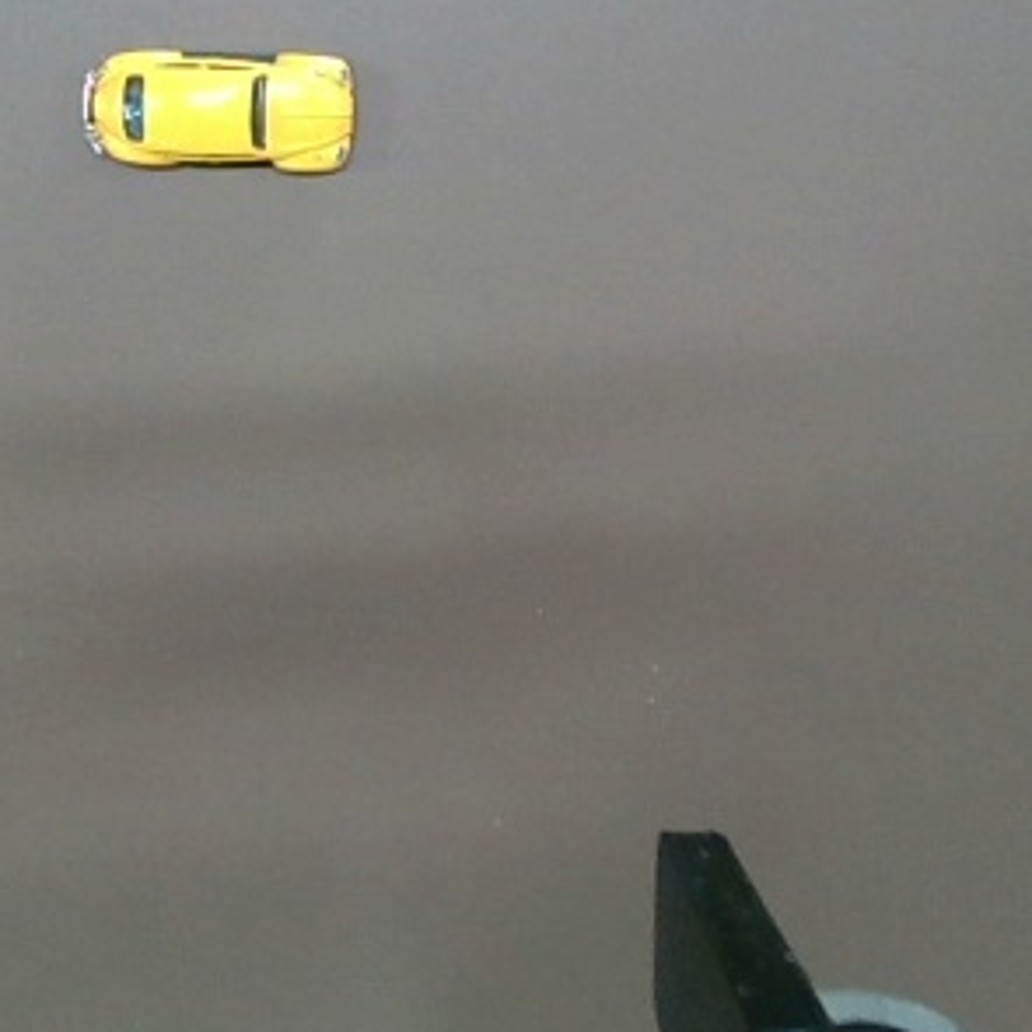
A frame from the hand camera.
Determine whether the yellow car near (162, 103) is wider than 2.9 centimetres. yes
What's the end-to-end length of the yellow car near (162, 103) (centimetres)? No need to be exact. about 11 centimetres
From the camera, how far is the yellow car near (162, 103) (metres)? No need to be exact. about 0.54 metres
